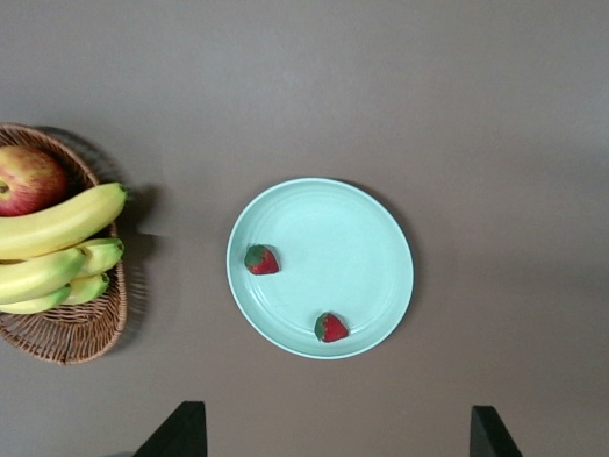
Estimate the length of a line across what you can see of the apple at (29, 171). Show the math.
Physical size: about 6.6 cm
Edges: (29, 147), (29, 213)
Size in the image = 213 - 147 = 66 px
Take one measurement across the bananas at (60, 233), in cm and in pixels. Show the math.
Physical size: about 4.1 cm
Edges: (53, 207), (65, 248)
Size in the image = sqrt((65 - 53)^2 + (248 - 207)^2) = 43 px
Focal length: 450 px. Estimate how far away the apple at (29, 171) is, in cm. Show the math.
Depth = focal length * physical size / size in the image = 450 * 6.6 / 66 = 45.0 cm
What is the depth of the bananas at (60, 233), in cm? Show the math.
Depth = focal length * physical size / size in the image = 450 * 4.1 / 43 = 42.9 cm
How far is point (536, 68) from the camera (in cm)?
40.4
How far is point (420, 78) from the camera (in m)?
0.42
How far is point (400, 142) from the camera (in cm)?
44.1
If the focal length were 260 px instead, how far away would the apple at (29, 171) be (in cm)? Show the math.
Depth = focal length * physical size / size in the image = 260 * 6.6 / 66 = 26.0 cm
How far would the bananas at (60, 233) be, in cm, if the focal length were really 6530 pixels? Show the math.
Depth = focal length * physical size / size in the image = 6530 * 4.1 / 43 = 622.6 cm
